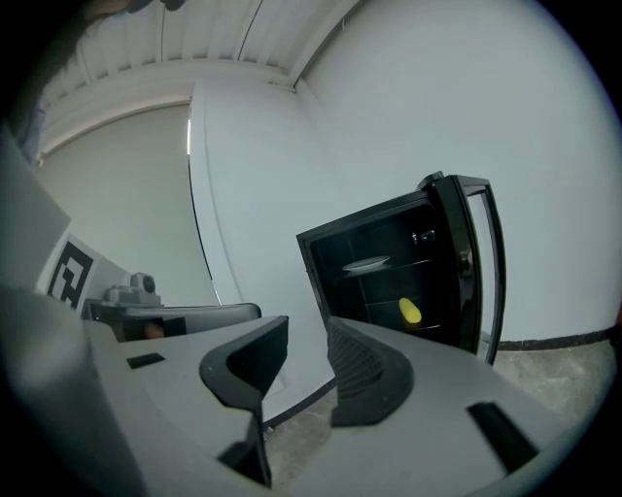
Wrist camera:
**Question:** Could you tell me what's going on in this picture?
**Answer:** A fisheye view past a two-fingered gripper shows a black cabinet-like appliance with its door open, holding a plate and a yellow object, in a room with pale walls.

**Question:** Is the white plate seen at (365, 264) out past 30 inches from the camera?
**Answer:** no

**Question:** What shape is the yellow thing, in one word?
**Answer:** Oval

**Question:** Give the depth of the point at (230, 252) relative to the camera. Report lengths in inches.
**Answer:** 26.7

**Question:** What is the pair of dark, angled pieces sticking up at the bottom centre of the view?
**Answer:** They are the two fingers of a gripper.

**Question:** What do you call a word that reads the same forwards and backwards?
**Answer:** A palindrome

